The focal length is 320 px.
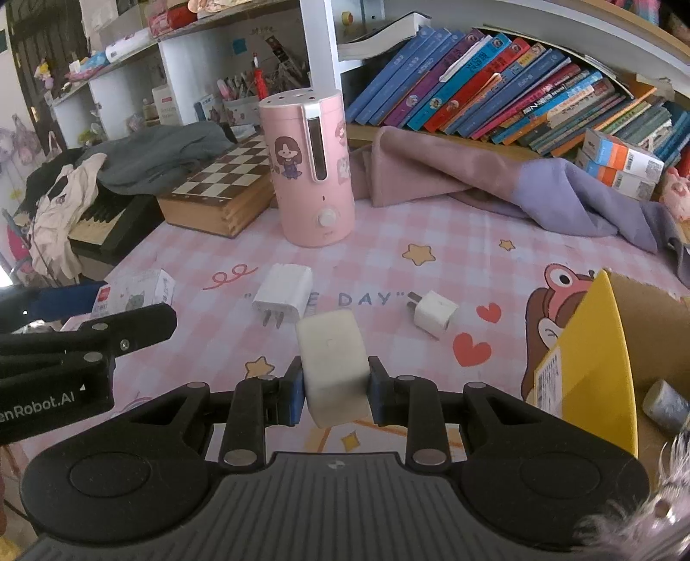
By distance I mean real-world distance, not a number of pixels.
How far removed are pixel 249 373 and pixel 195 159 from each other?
39.2 centimetres

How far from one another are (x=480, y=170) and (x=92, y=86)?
41.75 inches

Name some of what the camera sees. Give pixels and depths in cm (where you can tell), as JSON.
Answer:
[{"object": "cream-white block adapter", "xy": [334, 367], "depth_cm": 12.3}, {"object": "cardboard box", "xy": [604, 345], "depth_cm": 12.3}, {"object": "pink humidifier", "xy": [308, 168], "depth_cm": 28.8}, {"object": "wooden chessboard case", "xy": [220, 190], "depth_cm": 38.6}, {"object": "small white plug cube", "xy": [436, 313], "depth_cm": 24.8}, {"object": "grey cylinder", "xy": [666, 404]}]

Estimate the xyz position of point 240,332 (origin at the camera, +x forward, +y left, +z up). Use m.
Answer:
(0.286, 0.086, -0.042)

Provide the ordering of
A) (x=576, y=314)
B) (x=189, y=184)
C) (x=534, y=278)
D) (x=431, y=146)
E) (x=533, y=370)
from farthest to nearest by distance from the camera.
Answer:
(x=189, y=184), (x=431, y=146), (x=534, y=278), (x=533, y=370), (x=576, y=314)

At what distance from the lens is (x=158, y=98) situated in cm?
64.9

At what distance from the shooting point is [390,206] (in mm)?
401

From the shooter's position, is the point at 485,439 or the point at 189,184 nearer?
the point at 485,439

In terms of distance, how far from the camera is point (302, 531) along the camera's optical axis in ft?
0.125

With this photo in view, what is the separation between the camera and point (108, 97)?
69.9 centimetres

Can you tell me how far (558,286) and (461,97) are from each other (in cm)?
33.0

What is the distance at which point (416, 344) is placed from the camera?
0.259 m

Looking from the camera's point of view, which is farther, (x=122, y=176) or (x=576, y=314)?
(x=122, y=176)

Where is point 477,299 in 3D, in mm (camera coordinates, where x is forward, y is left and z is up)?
(284, -136, -12)

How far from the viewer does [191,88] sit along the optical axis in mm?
617

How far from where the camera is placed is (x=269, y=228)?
0.395 meters

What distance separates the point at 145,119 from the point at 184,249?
0.737 metres

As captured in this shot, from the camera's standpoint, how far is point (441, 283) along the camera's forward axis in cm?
30.2
